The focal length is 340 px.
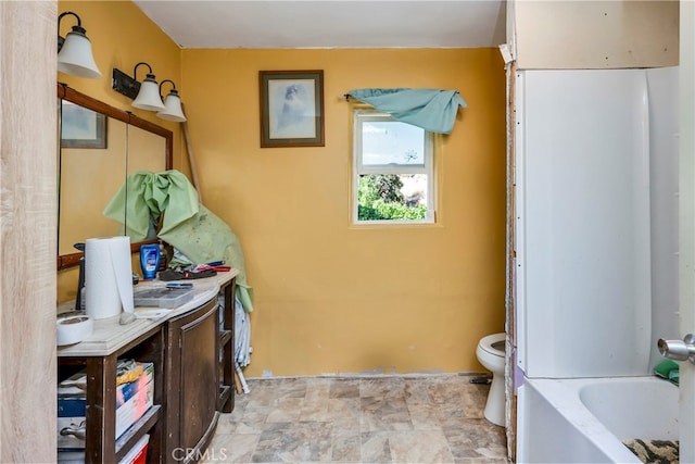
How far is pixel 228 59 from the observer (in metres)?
2.31

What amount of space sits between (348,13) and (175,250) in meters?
1.68

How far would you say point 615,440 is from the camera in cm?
111

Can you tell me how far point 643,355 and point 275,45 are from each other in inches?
104

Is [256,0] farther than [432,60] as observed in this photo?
No

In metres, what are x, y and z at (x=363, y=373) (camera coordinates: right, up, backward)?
(0.11, -0.98, -2.37)

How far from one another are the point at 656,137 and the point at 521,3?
2.75ft

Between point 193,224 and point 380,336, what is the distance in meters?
1.42

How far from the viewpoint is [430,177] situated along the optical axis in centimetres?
240

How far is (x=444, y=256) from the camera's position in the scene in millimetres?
2357

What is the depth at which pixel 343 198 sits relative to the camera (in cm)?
234

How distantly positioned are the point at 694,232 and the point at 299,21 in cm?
206

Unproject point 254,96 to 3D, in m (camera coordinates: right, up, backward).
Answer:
(-0.63, 0.93, -2.32)

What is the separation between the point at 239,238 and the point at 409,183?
1.25 m

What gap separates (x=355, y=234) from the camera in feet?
7.72

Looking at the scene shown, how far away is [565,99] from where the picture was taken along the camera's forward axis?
1.50m

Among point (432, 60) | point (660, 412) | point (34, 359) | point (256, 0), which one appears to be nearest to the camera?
point (34, 359)

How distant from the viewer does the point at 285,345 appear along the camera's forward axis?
7.79ft

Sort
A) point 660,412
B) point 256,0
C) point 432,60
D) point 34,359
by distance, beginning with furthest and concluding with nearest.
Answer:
point 432,60, point 256,0, point 660,412, point 34,359

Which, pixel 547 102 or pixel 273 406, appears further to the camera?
pixel 273 406

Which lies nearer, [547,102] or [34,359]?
[34,359]

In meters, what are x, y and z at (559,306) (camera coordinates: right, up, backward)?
(0.94, -0.33, -1.51)

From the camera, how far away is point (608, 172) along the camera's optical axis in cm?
151
